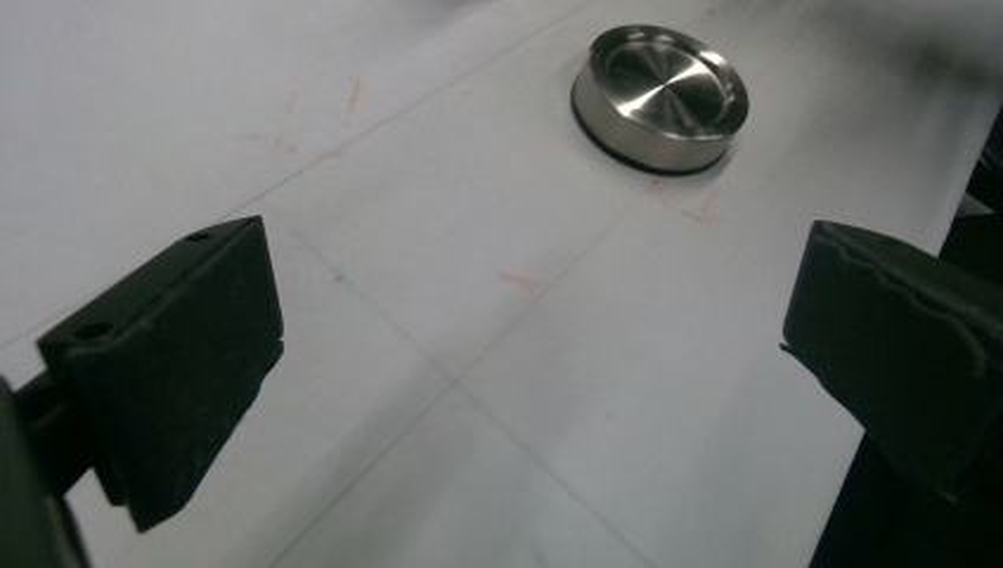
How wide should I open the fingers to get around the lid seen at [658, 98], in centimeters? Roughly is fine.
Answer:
7 centimeters
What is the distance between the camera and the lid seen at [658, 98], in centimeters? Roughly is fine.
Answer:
21 centimeters
